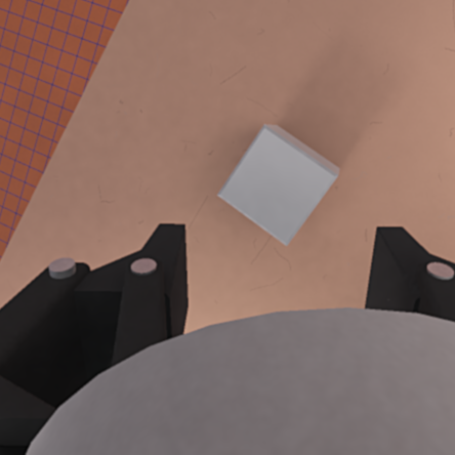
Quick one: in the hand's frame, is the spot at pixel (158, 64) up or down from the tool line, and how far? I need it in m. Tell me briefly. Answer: Target offset 0.028 m up.
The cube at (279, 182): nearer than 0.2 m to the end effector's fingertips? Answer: Yes.
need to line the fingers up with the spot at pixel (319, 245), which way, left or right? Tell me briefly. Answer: That's right.
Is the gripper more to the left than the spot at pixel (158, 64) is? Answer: No.
